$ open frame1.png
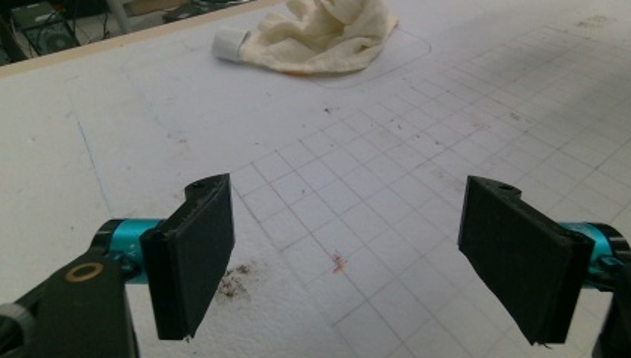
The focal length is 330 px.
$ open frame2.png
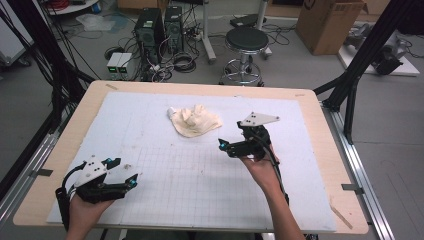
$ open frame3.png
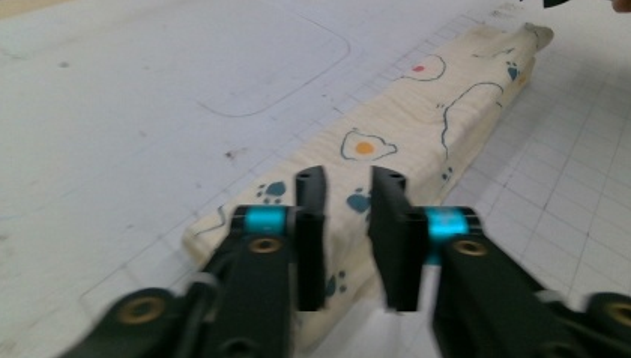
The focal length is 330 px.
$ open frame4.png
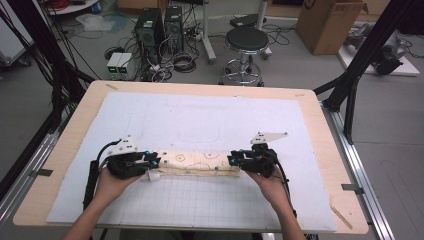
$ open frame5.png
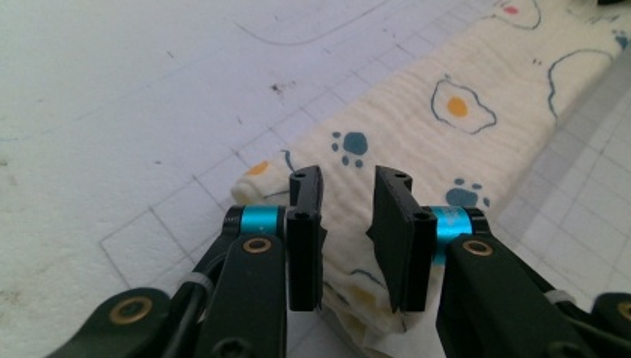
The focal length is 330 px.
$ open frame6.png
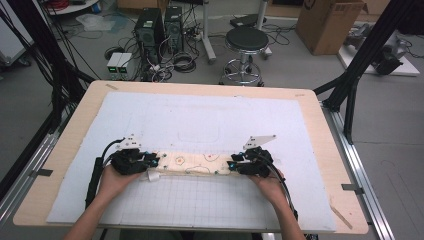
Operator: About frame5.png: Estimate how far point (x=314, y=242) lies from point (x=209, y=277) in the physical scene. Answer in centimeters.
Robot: My estimate is 2.4 centimeters.
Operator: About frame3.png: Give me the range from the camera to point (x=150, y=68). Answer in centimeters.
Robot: I'd estimate 24.3 centimeters.
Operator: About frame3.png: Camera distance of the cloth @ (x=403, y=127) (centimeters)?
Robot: Roughly 18.9 centimeters.
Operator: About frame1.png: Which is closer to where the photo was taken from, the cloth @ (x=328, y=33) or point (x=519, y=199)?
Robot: Point (x=519, y=199).
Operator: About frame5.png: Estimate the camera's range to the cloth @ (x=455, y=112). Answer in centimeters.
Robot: 13.9 centimeters or so.
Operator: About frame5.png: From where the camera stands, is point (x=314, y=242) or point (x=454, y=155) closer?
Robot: Point (x=314, y=242) is nearer.
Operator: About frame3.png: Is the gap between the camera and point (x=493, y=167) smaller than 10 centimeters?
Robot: no
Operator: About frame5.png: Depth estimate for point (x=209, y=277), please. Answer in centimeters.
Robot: Around 6.9 centimeters.
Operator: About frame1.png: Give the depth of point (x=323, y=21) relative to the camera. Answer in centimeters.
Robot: Roughly 31.2 centimeters.
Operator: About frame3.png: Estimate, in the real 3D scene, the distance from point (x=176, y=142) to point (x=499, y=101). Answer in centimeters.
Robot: About 21.3 centimeters apart.
